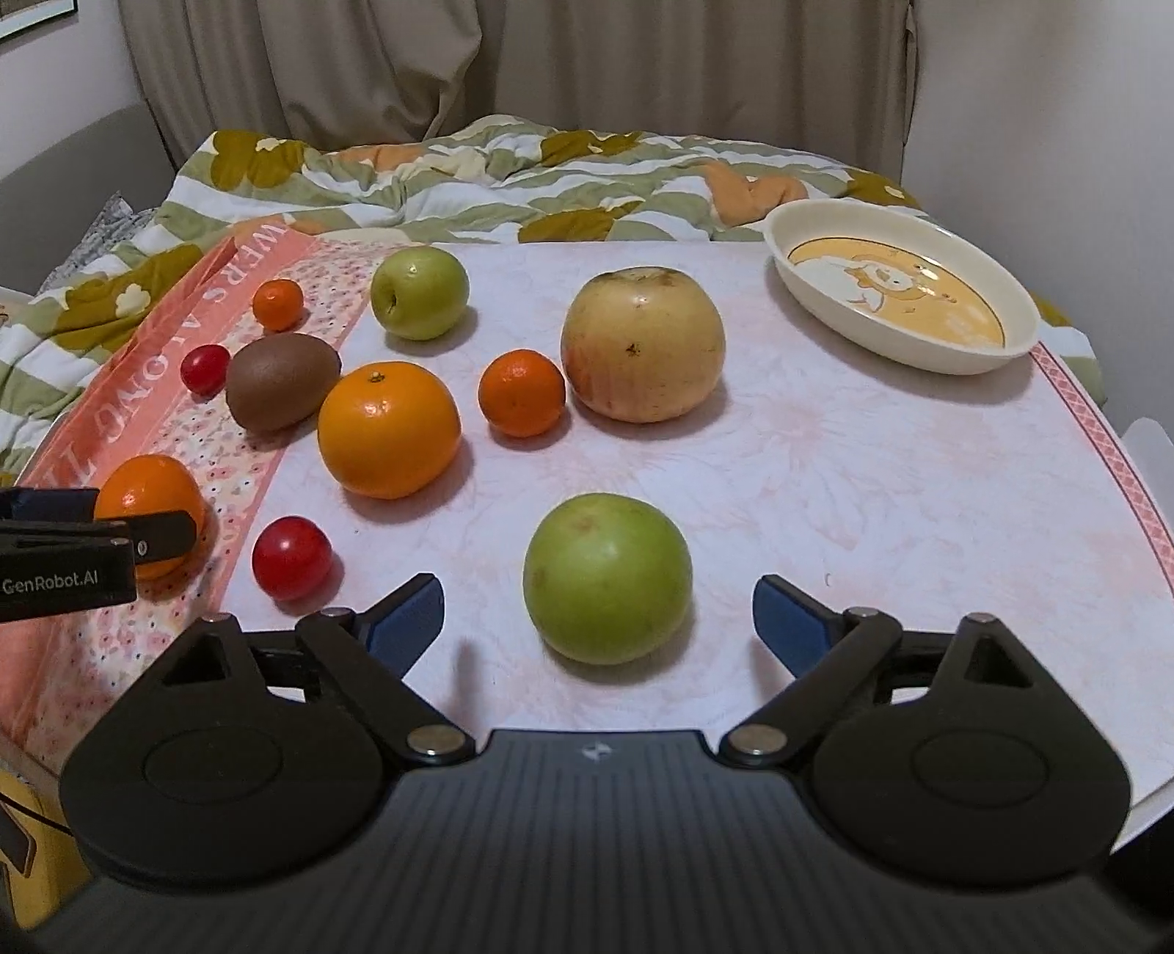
Assuming the lens faces south, is the orange located at x=389, y=422 east or west of the green fruit located at x=609, y=568? east
Counting the green fruit located at x=609, y=568 and the orange located at x=389, y=422, how many lie further left in the image than the orange located at x=389, y=422: none or one? none
With pixel rows counted downward from the top edge, which has the larger row number, the green fruit located at x=609, y=568 or the orange located at x=389, y=422? the green fruit
